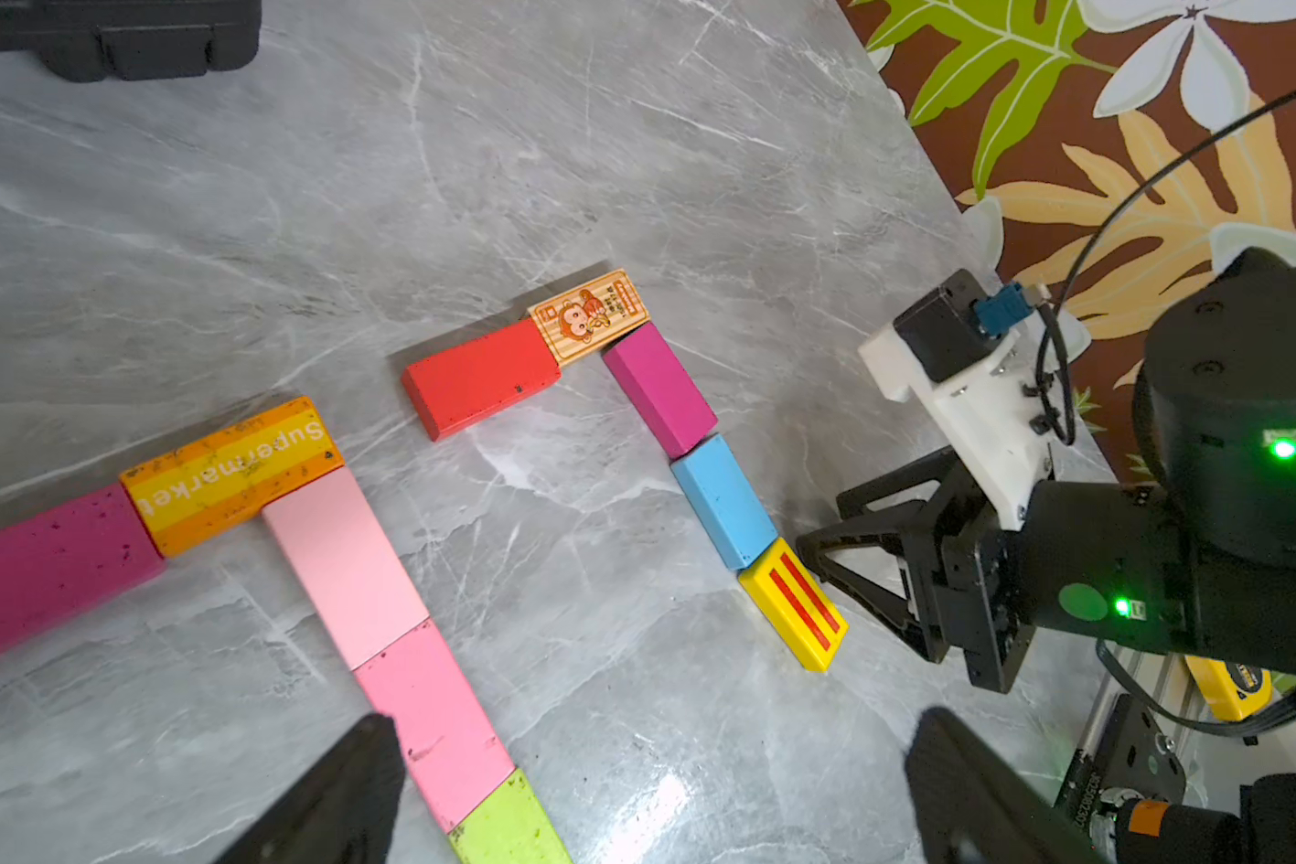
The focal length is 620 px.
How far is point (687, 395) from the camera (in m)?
0.310
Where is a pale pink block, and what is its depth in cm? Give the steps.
Location: (416, 688)
Edges: (392, 644), (480, 802)
Apparent size = √((480 − 392)² + (802 − 644)²) = 181 px
Actual size ≈ 6.0 cm
Distance from the camera = focal length × actual size / apparent size = 620 × 6.0 / 181 = 20.6 cm
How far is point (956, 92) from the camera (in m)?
0.559
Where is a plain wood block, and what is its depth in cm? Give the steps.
Location: (325, 528)
Edges: (303, 487), (391, 643)
Apparent size = √((391 − 303)² + (643 − 487)²) = 179 px
Actual size ≈ 5.9 cm
Distance from the camera = focal length × actual size / apparent size = 620 × 5.9 / 179 = 20.4 cm
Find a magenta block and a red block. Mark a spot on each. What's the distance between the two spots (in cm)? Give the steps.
Magenta block: pixel (642, 359), depth ≈ 30.3 cm
Red block: pixel (502, 368), depth ≈ 26.5 cm
Offset across the image ≈ 6.0 cm
Depth offset = 30.3 − 26.5 = 3.8 cm
Total distance = √(offset across the image² + depth offset²) = √(6.0² + 3.8²) = 7.1 cm
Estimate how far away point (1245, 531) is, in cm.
17.4
